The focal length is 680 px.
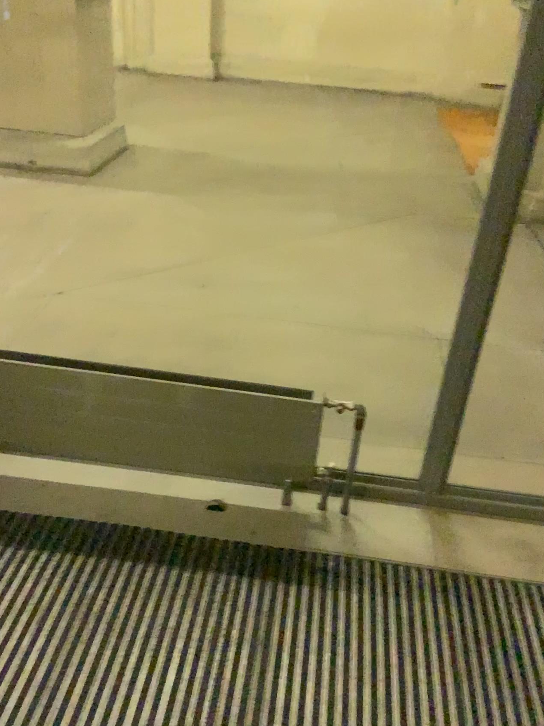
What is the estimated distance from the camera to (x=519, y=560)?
194 cm

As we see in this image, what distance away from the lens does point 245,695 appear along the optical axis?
153 cm

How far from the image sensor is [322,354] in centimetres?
292

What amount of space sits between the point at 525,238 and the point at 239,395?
3.08 m

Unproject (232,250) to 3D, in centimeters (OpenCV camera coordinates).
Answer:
(-22, -62, 381)

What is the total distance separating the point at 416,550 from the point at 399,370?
1.05 metres

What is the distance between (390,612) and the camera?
175 centimetres

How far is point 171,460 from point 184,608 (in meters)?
0.46

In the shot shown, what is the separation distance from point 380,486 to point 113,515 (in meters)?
0.81

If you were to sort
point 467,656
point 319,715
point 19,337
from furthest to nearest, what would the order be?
point 19,337 > point 467,656 > point 319,715

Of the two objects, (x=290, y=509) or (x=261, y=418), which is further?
(x=290, y=509)

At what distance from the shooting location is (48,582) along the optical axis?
5.75 feet

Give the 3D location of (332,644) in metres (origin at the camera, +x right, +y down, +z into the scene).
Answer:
(0.15, 0.68, 1.66)

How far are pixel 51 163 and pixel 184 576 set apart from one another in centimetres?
381

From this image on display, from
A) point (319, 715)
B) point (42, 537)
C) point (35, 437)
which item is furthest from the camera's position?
point (35, 437)

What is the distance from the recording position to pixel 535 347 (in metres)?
3.04

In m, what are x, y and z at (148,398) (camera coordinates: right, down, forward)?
(-0.34, 0.10, 1.91)

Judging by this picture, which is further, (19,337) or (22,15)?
(22,15)

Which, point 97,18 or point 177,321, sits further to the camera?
point 97,18

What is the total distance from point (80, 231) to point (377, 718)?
3149 millimetres

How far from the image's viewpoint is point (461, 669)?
1.62 metres

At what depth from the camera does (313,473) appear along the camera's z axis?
205cm

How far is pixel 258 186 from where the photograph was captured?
4.81m
